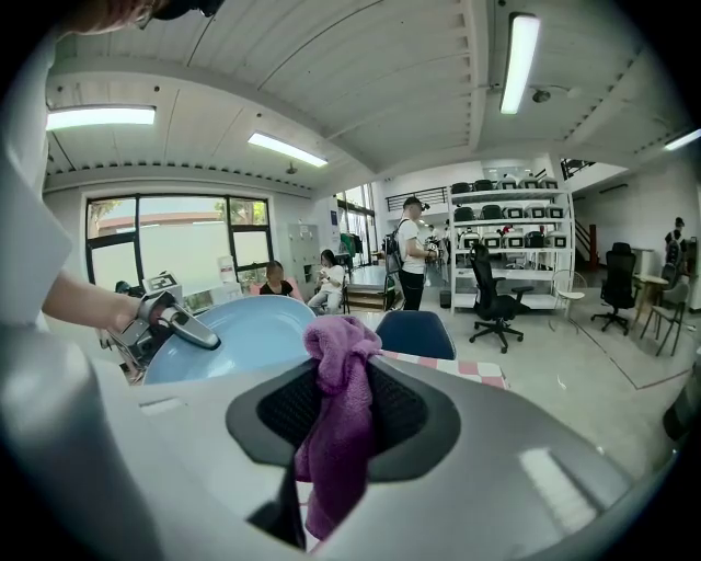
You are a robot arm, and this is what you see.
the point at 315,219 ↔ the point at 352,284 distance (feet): 7.1
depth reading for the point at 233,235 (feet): 10.1
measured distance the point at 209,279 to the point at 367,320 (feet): 10.1
